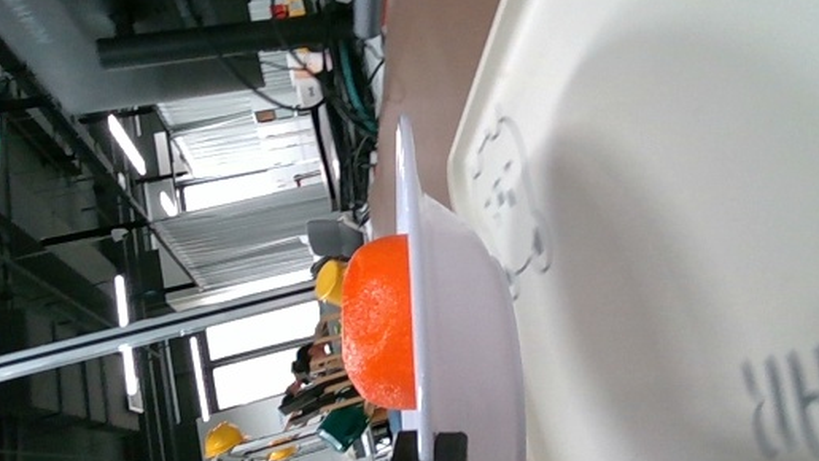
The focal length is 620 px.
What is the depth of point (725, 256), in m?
0.189
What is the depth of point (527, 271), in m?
0.363
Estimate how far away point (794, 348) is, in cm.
16.9
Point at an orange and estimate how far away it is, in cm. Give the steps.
Pixel: (376, 285)
Edge pixels: (372, 240), (380, 406)
Size in the image = √((380 − 372)² + (406 − 240)²) = 166 px
Physical size ≈ 5.8 cm
Depth = focal length × physical size ÷ size in the image = 620 × 5.8 ÷ 166 = 21.7 cm
